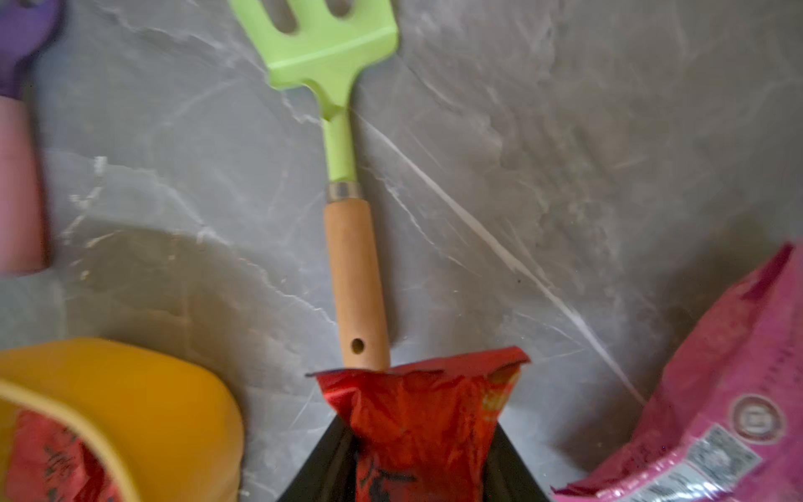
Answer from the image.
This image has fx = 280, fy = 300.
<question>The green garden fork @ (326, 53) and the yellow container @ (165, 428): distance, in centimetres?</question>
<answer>~18.0 cm</answer>
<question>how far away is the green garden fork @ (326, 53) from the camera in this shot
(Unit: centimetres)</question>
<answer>The camera is 14.6 cm from the green garden fork @ (326, 53).</answer>
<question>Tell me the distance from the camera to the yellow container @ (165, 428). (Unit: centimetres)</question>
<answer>Maybe 12.1 cm.</answer>
